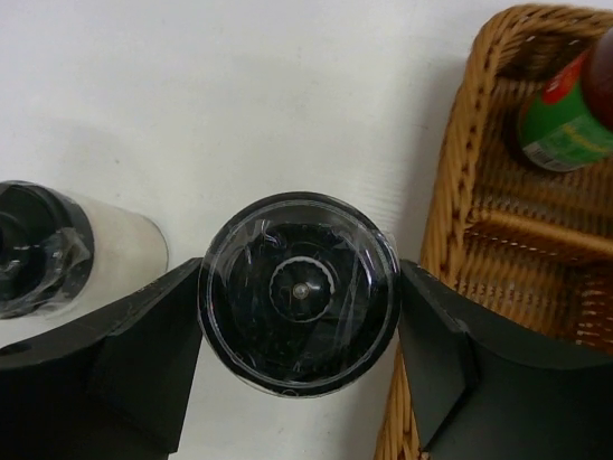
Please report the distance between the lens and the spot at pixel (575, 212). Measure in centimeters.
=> 27
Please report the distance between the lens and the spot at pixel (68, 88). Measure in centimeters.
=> 30
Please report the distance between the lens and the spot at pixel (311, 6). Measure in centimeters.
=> 30
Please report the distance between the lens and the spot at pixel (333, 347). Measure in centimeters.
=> 13
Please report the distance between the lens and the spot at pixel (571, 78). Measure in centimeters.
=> 20
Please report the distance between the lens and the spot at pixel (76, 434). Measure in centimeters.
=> 7
